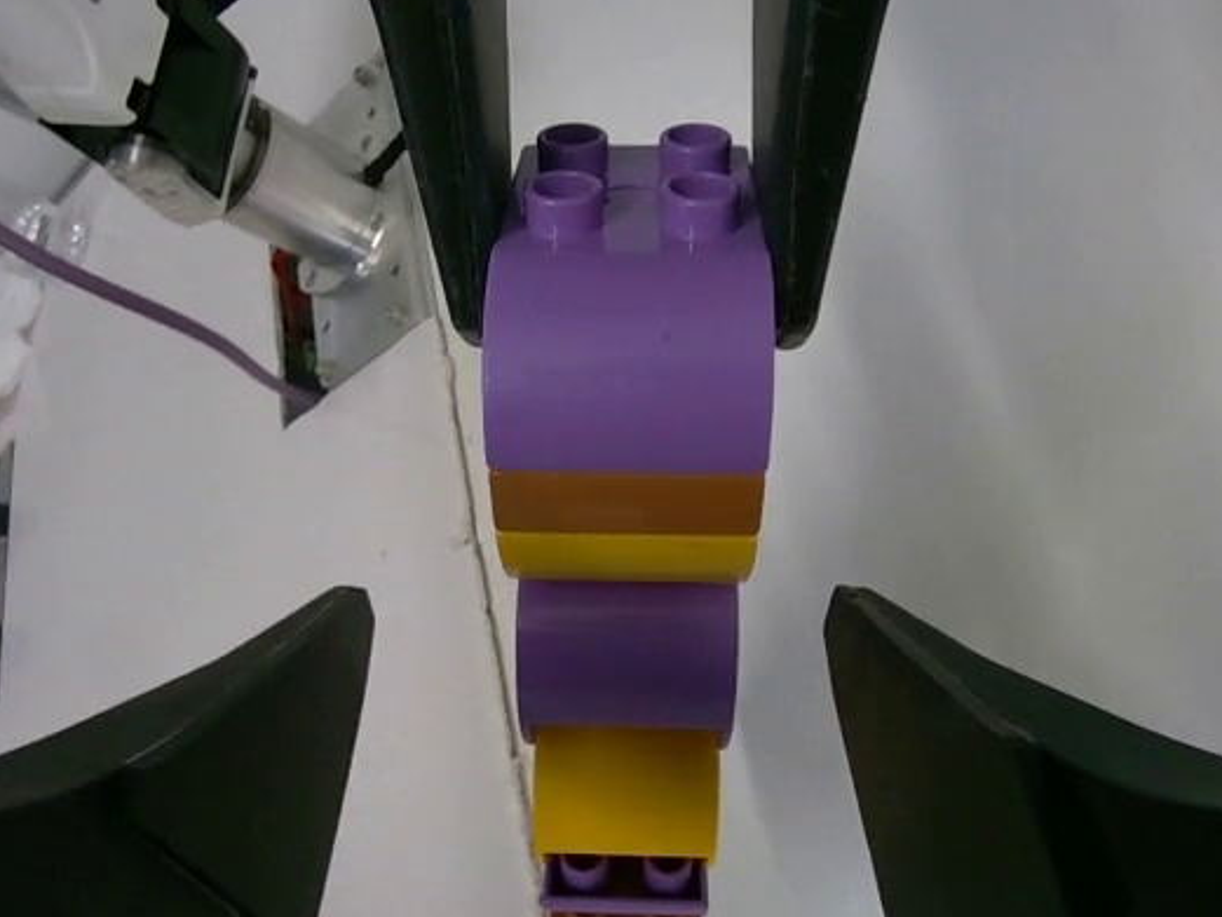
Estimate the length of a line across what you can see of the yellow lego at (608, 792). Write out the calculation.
Real size: about 2.9 cm
Endpoints: (536, 789), (719, 797)
Size in the image = sqrt((719 - 536)^2 + (797 - 789)^2) = 183 px
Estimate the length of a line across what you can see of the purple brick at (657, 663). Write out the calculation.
Real size: about 3.0 cm
Endpoints: (516, 660), (736, 665)
Size in the image = sqrt((736 - 516)^2 + (665 - 660)^2) = 220 px
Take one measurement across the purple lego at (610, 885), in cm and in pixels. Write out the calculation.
Real size: about 2.8 cm
Endpoints: (545, 883), (707, 888)
Size in the image = sqrt((707 - 545)^2 + (888 - 883)^2) = 162 px
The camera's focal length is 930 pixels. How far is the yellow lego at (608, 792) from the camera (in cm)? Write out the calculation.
Distance = focal length * real size / size in the image = 930 * 2.9 / 183 = 14.7 cm
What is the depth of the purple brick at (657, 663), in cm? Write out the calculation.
Distance = focal length * real size / size in the image = 930 * 3.0 / 220 = 12.7 cm
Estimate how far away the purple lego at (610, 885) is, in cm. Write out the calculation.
Distance = focal length * real size / size in the image = 930 * 2.8 / 162 = 16.1 cm
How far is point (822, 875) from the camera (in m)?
0.293
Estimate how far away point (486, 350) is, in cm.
10.1
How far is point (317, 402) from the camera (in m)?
0.516
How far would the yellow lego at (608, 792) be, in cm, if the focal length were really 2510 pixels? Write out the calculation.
Distance = focal length * real size / size in the image = 2510 * 2.9 / 183 = 39.8 cm
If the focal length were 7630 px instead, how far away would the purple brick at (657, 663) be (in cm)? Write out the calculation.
Distance = focal length * real size / size in the image = 7630 * 3.0 / 220 = 104.0 cm
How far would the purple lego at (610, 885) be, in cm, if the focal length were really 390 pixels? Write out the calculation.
Distance = focal length * real size / size in the image = 390 * 2.8 / 162 = 6.7 cm
